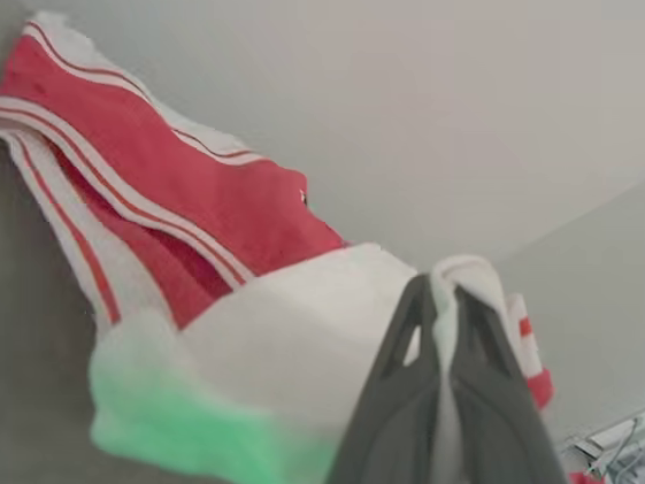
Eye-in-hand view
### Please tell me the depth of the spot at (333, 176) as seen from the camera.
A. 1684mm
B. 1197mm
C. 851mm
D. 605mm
D.

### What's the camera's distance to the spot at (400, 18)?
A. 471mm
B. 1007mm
A.

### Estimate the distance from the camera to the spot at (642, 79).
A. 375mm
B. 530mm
B.

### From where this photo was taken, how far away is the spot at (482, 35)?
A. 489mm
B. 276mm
A.

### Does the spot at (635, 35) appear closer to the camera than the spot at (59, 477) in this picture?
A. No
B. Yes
A.

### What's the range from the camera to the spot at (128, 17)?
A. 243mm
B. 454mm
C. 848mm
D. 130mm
B.

